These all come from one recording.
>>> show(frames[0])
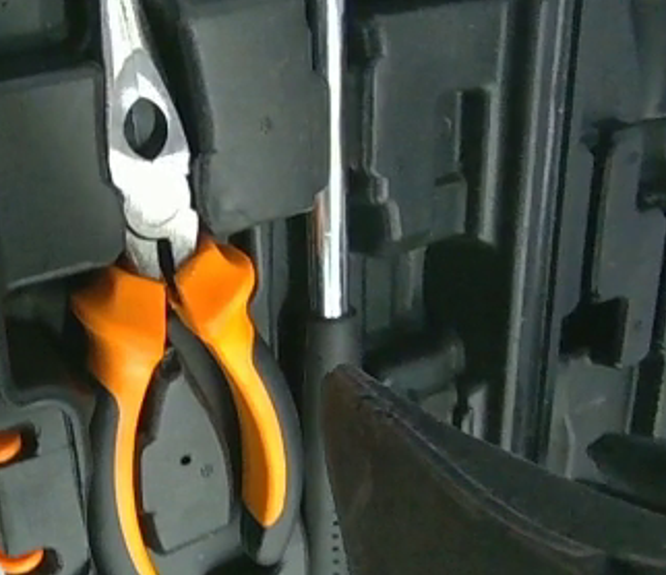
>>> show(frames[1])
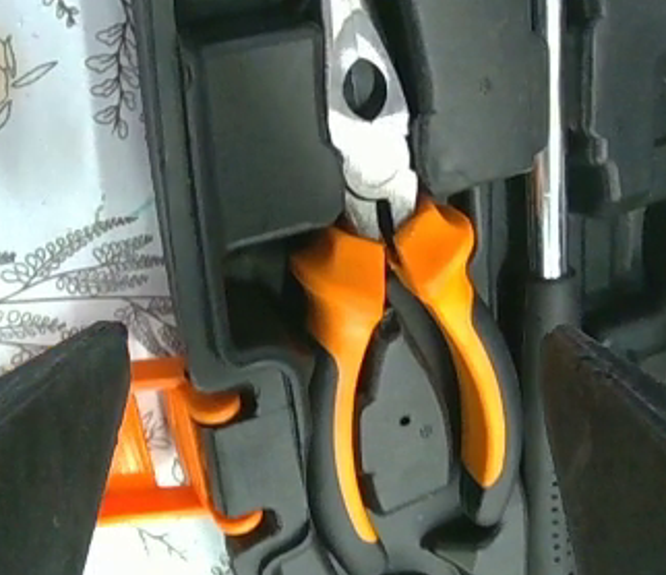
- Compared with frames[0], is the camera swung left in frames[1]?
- yes
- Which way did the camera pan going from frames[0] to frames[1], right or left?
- left
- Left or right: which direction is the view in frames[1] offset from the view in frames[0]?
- left
